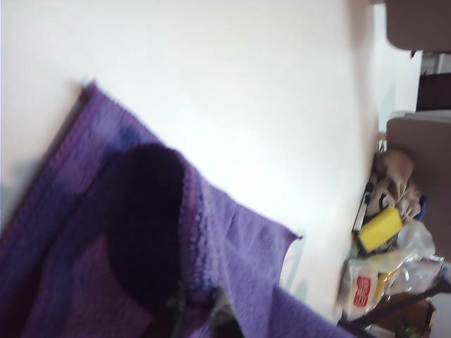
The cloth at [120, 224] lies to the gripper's left.
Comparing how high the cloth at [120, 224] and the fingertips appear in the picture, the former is higher.
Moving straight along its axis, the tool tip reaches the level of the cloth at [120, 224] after 4.5 cm.
